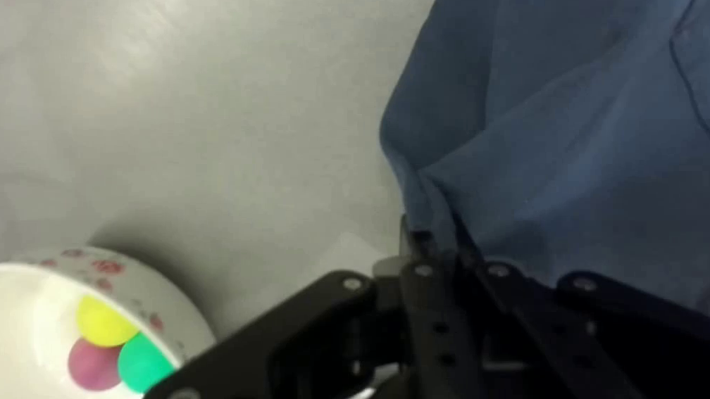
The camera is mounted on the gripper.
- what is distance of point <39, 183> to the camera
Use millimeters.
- 319 millimetres
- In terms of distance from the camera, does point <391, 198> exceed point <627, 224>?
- Yes
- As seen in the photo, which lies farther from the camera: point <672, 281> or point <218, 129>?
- Point <218, 129>
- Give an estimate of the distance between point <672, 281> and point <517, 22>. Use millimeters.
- 125 millimetres
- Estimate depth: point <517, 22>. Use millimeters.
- 202 millimetres
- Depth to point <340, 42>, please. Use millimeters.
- 239 millimetres
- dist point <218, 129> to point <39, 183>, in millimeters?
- 136 millimetres
